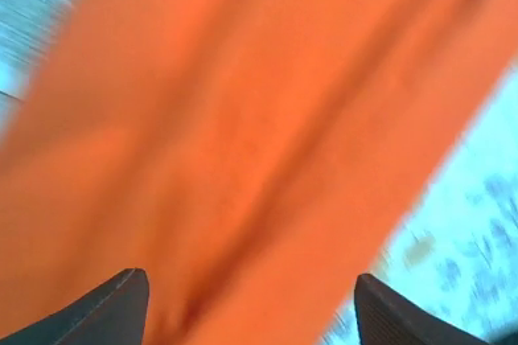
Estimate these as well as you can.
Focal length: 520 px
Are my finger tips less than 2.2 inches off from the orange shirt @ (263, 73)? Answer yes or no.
no

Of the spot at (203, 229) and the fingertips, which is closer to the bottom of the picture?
the fingertips

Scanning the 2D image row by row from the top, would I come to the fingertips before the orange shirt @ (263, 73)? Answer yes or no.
no

